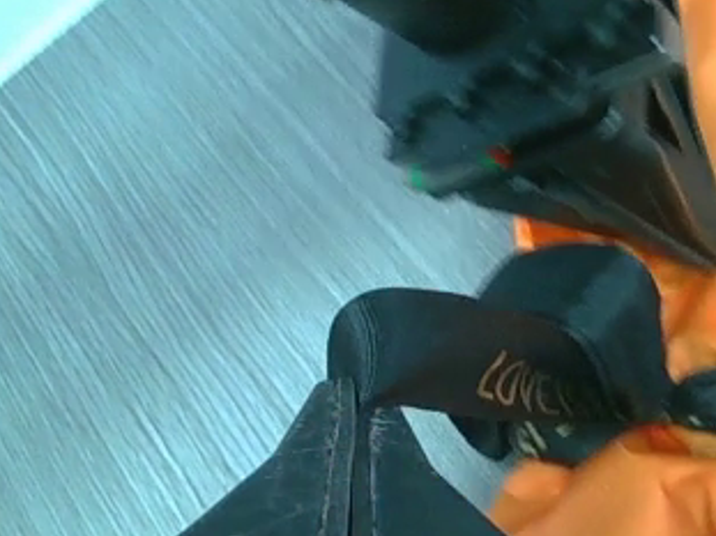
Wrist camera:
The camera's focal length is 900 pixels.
The image puts the surface at column 433, row 113 at a depth of 9 inches.
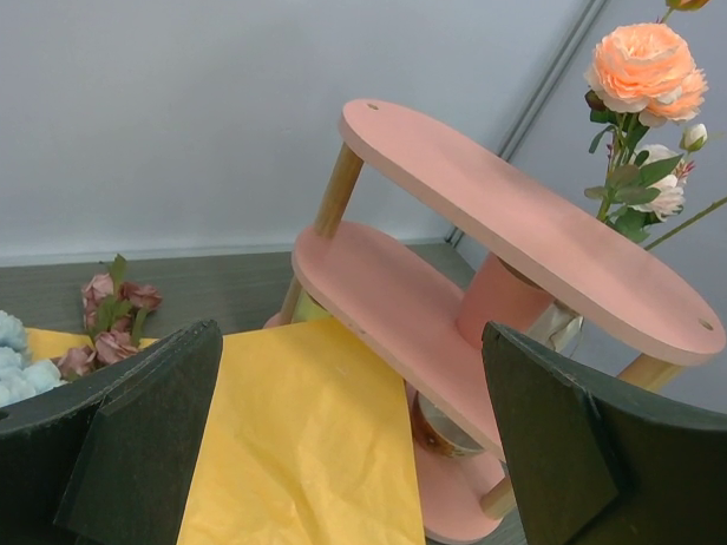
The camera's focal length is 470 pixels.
The image puts the surface at column 382, row 12 at a depth of 26 inches.
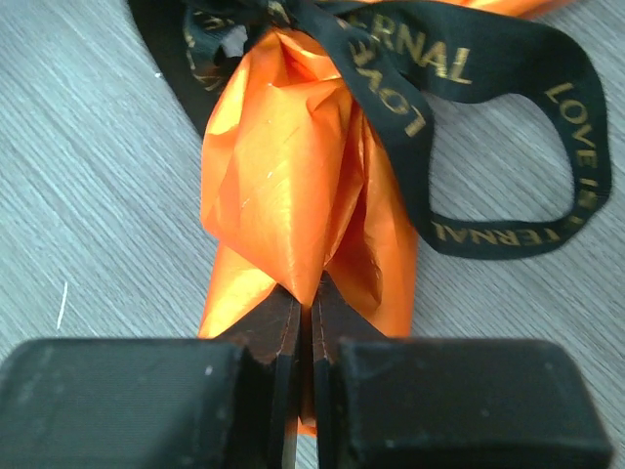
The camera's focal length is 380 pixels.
The image puts the surface at column 283, row 167 at a depth of 4 inches.
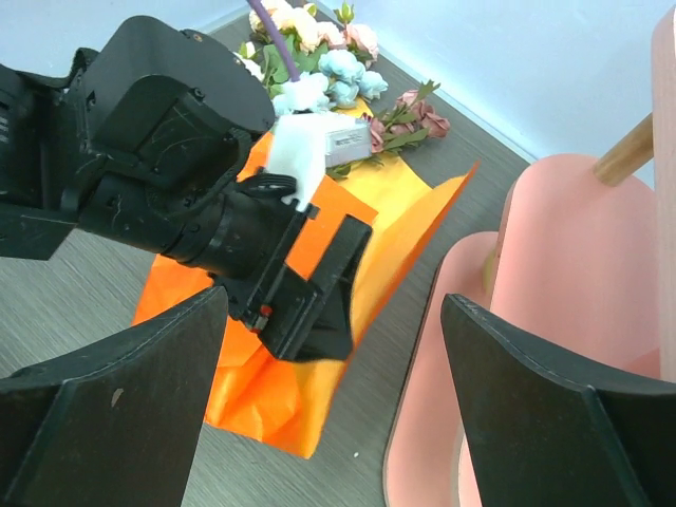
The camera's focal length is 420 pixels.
The image puts the surface at column 602, row 180 at a depth of 15 inches.
